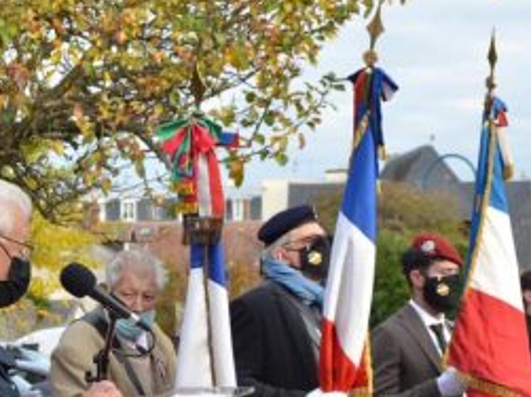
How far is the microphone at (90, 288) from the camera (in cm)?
543.4
